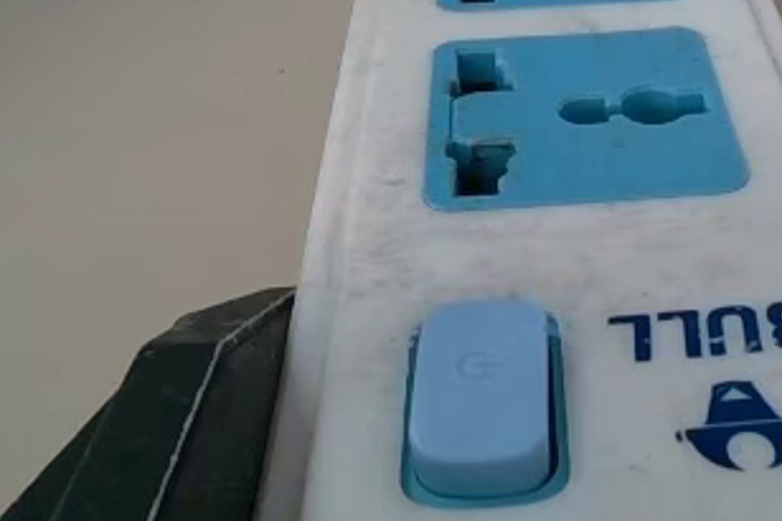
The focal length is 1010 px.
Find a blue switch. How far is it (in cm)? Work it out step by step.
Pixel: (486, 369)
Endpoints: (410, 402), (559, 402)
Size in pixels = 559 - 410 = 149 px
Physical size ≈ 1.1 cm
Distance from the camera = focal length × physical size / size in pixels = 1010 × 1.1 / 149 = 7.5 cm
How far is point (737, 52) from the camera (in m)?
0.118
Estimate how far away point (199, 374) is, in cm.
7.2
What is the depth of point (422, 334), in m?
0.079
